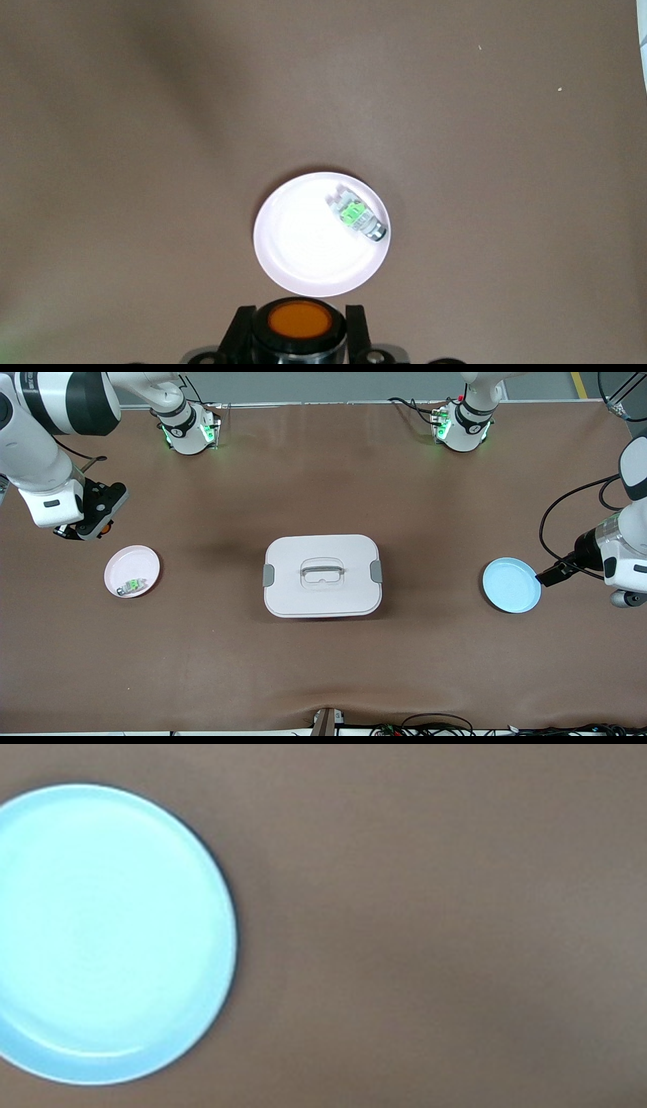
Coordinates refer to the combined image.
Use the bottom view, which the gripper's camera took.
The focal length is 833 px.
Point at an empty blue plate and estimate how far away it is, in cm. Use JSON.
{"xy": [84, 933], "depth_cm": 51.7}
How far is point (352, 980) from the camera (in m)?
0.516
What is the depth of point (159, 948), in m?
0.515
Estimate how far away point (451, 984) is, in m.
0.513
